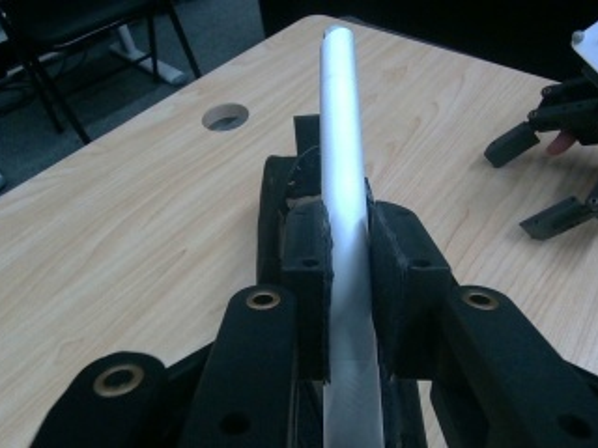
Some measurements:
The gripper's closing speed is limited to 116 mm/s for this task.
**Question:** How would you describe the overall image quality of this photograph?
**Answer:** The image is somewhat soft and grainy, although the main objects remain clearly discernible.

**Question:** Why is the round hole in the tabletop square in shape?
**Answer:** It is not square; it is round.

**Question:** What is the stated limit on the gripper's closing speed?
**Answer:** 116 mm/s

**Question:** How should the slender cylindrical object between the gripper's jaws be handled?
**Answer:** It should be held with a steady, moderate grip so that it neither slips nor is crushed.

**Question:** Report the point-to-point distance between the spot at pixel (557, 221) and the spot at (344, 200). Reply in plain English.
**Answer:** It's about 9.2 in.

